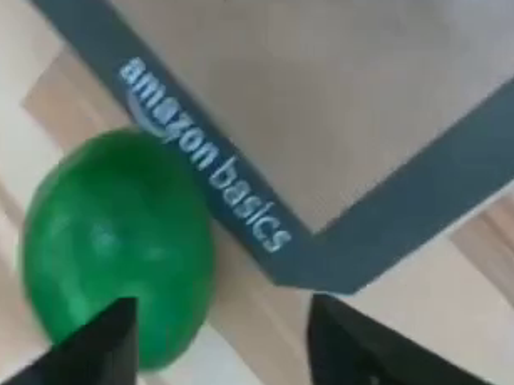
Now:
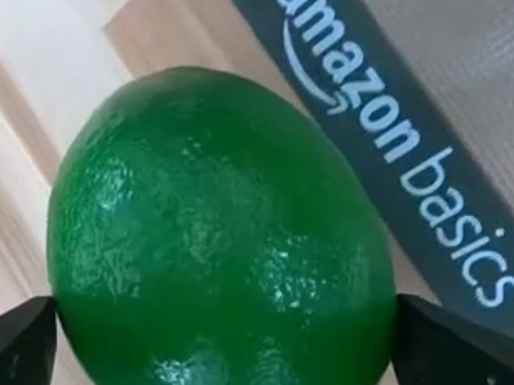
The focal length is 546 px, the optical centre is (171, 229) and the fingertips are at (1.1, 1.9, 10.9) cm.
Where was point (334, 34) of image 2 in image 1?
[158, 93]
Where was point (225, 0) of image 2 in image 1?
[92, 78]
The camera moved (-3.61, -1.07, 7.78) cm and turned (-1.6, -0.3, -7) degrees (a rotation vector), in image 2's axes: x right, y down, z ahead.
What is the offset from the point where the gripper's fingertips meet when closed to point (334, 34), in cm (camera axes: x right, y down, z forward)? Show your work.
Match in image 1: (158, 93)
Lens distortion: small
With the camera's turn undone = (158, 93) rotated by (1.6, 0.3, 7) degrees = (178, 76)
Shift in x = 178 - 334 = -156 px
Pixels from centre = 178 - 171 = 7 px
Depth = (focal length * move right - pixels from centre * move ahead) / shift = (546 * (-3.61) - 7 * 7.78) / (-156) = (-1971.06 - 54.46) / (-156) = -2025.52 / (-156) = 13.0 cm
Right of the camera = (x - centre x) * depth / focal length = (334 - 171) * 13.0 / 546 = 3.9 cm
Down from the camera = (y - centre y) * depth / focal length = (34 - 229) * 13.0 / 546 = -4.6 cm
From the fingertips = (right, down, depth) - fingertips = (3.9, -4.6, 13.0) - (1.1, 1.9, 10.9) = (2.8, -6.5, 2.1) cm
Is that point where the fingertips would close? no
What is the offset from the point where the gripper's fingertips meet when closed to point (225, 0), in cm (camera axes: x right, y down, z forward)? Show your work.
Match in image 1: (92, 78)
Lens distortion: small
With the camera's turn undone = (92, 78) rotated by (1.6, 0.3, 7) degrees = (114, 53)
Shift in x = 114 - 225 = -111 px
Pixels from centre = 114 - 171 = -57 px
Depth = (focal length * move right - pixels from centre * move ahead) / shift = (546 * (-3.61) - (-57) * 7.78) / (-111) = (-1971.06 - (-443.46)) / (-111) = -1527.6 / (-111) = 13.8 cm
Right of the camera = (x - centre x) * depth / focal length = (225 - 171) * 13.8 / 546 = 1.4 cm
Down from the camera = (y - centre y) * depth / focal length = (0 - 229) * 13.8 / 546 = -5.8 cm
From the fingertips = (right, down, depth) - fingertips = (1.4, -5.8, 13.8) - (1.1, 1.9, 10.9) = (0.3, -7.7, 2.9) cm
Is that point where the fingertips would close? no
